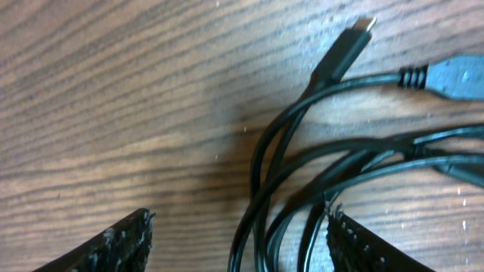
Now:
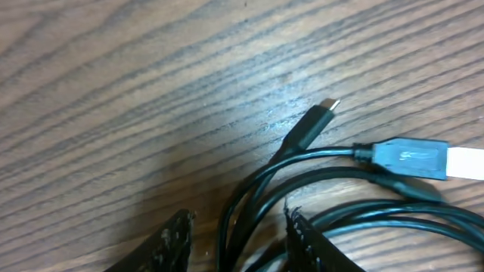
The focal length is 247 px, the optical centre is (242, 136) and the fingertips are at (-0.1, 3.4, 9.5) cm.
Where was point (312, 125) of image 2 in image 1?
[346, 52]
